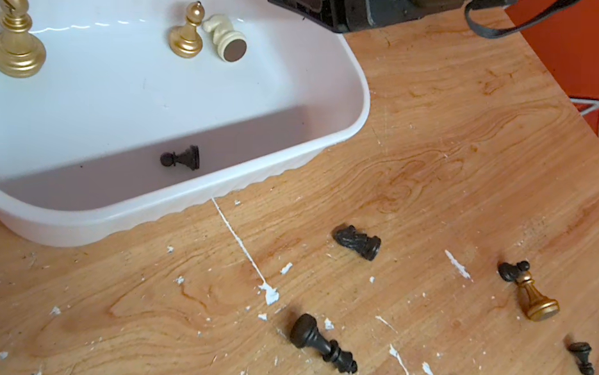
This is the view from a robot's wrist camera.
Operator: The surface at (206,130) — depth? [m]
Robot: 0.299 m.
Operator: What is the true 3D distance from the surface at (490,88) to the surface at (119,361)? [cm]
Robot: 47.5 cm.
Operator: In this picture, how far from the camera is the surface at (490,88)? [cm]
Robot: 51.6 cm.
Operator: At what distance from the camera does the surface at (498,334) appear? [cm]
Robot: 35.3 cm.
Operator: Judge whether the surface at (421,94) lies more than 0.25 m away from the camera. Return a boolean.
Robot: True
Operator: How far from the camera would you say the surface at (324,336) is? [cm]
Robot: 28.1 cm.
